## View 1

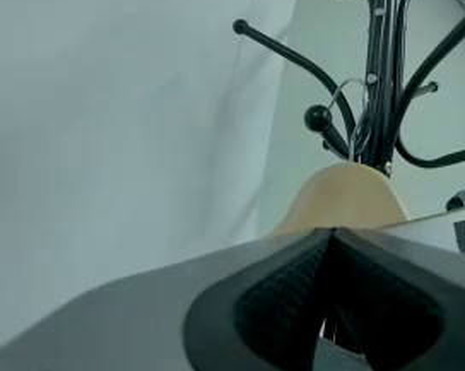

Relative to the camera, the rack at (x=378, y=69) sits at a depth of 9.3 inches.
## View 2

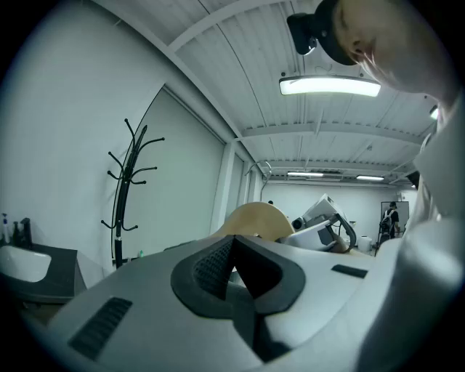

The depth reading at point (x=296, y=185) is 156.2 inches.
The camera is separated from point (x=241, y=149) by 99.6 inches.
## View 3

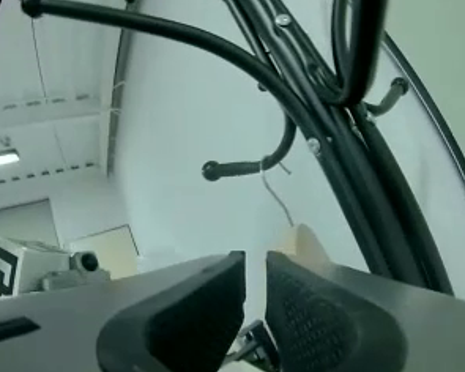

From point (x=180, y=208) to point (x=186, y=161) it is 12.5 inches.
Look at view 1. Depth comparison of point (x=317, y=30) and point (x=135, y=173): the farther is point (x=317, y=30).
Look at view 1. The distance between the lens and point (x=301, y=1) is 24.7 inches.
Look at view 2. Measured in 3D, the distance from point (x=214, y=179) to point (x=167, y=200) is 38.0 inches.
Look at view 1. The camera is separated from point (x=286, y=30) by 18.1 inches.
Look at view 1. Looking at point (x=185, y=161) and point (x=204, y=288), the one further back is point (x=185, y=161).
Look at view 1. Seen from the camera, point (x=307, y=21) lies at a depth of 25.3 inches.
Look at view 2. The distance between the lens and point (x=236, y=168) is 107.3 inches.
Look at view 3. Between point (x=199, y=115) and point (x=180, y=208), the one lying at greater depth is point (x=180, y=208).
